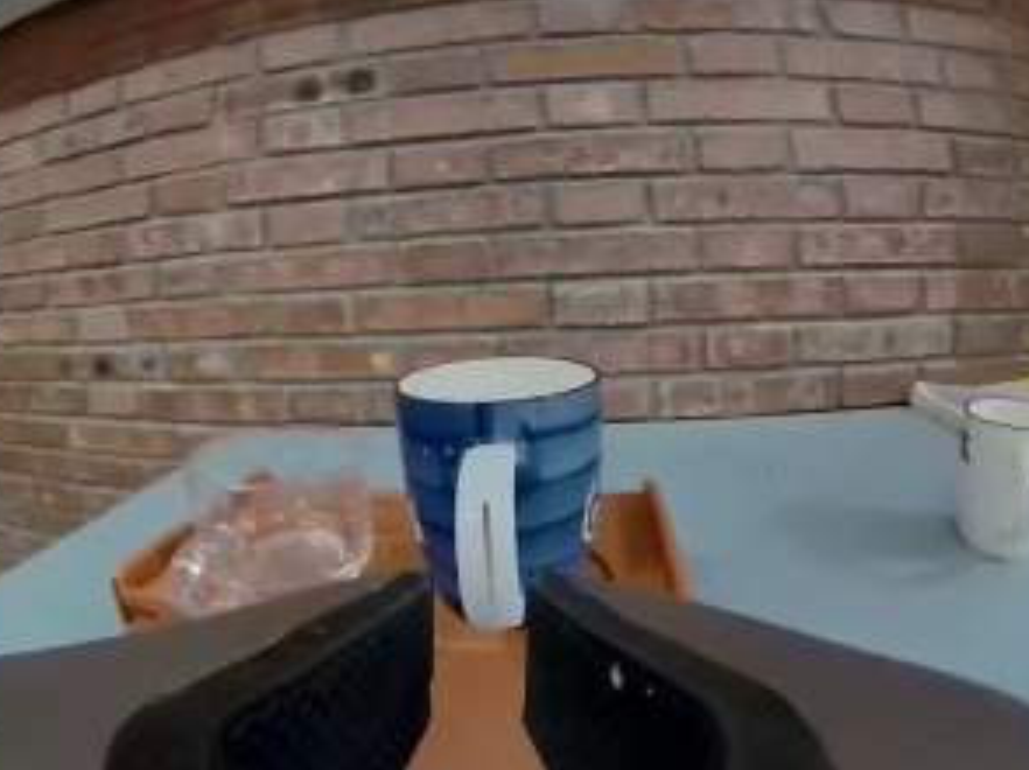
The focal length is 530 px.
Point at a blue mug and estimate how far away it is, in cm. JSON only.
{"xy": [495, 435], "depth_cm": 16.2}
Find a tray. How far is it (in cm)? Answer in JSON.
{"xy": [477, 747], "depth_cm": 17.3}
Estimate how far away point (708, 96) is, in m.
0.559
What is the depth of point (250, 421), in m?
0.680
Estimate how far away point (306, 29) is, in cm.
60.6
